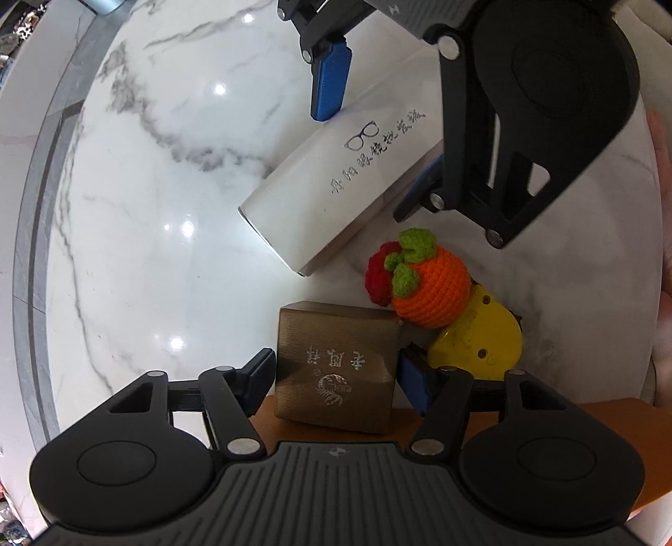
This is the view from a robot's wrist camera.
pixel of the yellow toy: (479, 340)
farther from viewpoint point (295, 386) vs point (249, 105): Point (249, 105).
